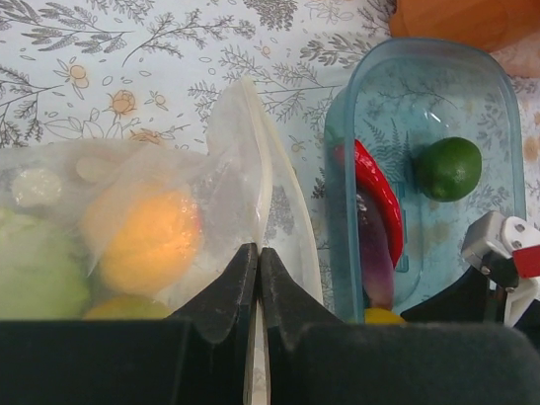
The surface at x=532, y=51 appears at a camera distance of 41.4 cm.
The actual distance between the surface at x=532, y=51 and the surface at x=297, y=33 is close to 25.3 cm.
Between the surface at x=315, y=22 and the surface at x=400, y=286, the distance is 30.7 cm.
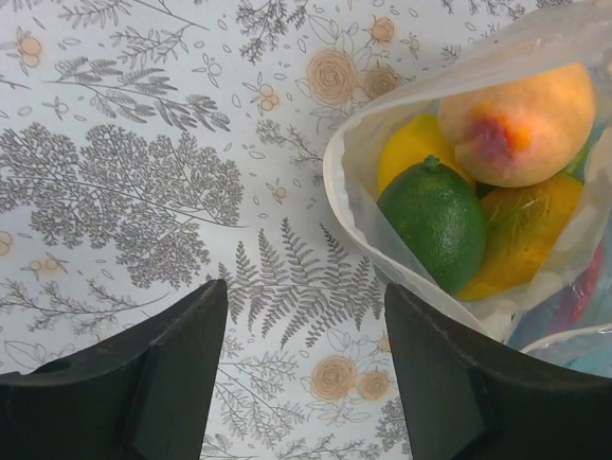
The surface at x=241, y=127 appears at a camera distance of 29.2 cm.
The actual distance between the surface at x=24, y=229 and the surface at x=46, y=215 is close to 1.5 cm.
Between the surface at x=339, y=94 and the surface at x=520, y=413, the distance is 28.6 cm.
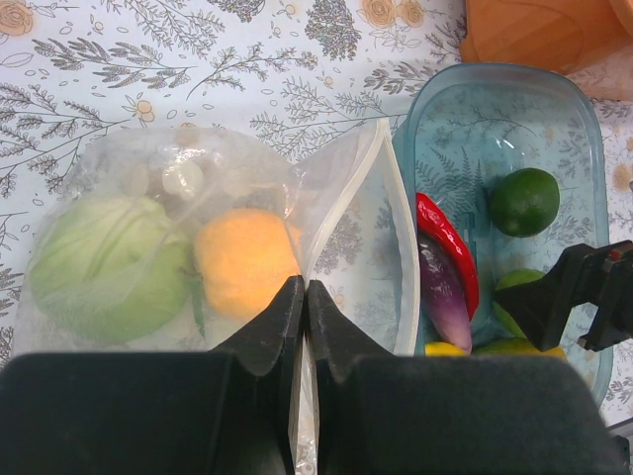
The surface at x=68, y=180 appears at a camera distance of 29.0 cm.
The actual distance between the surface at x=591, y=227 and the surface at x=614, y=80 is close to 19.4 cm.
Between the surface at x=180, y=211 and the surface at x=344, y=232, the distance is 15.6 cm.
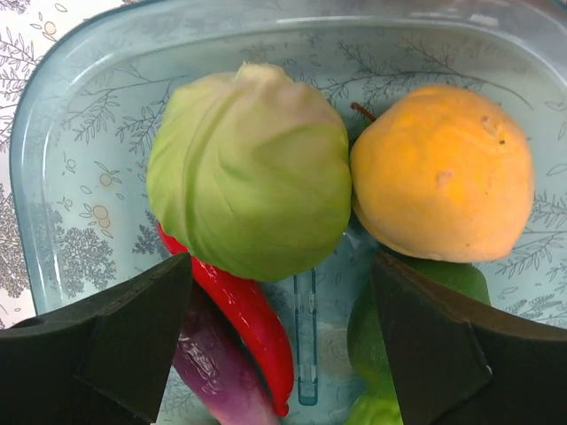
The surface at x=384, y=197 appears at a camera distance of 13.7 cm.
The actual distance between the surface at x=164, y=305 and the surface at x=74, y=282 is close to 18.5 cm.
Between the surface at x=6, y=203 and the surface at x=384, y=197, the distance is 26.6 cm.
